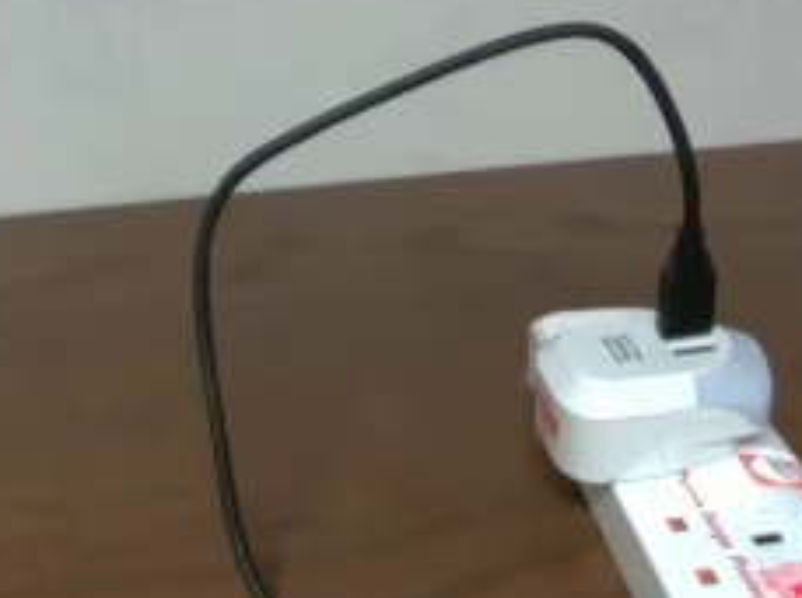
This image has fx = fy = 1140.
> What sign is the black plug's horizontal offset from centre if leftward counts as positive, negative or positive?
negative
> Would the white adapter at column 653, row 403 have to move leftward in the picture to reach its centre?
yes
